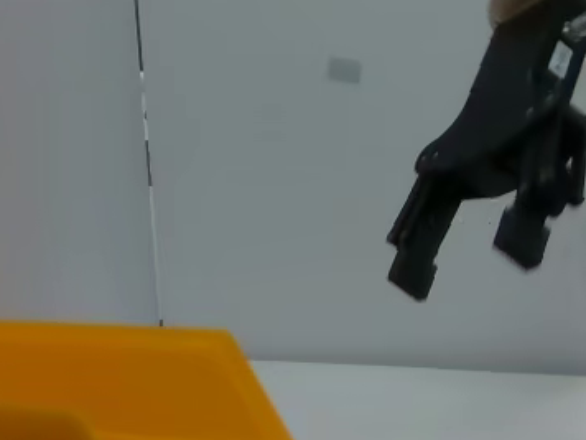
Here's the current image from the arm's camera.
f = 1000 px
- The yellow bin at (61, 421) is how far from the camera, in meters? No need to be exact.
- About 0.41 meters.
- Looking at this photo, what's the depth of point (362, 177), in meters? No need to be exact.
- Approximately 0.87 meters.
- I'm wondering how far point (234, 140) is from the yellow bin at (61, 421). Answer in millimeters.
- Estimated: 510 millimeters.
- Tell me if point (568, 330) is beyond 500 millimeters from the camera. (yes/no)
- yes
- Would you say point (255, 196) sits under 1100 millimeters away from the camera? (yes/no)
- yes
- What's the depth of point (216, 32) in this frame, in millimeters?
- Maybe 883 millimeters.
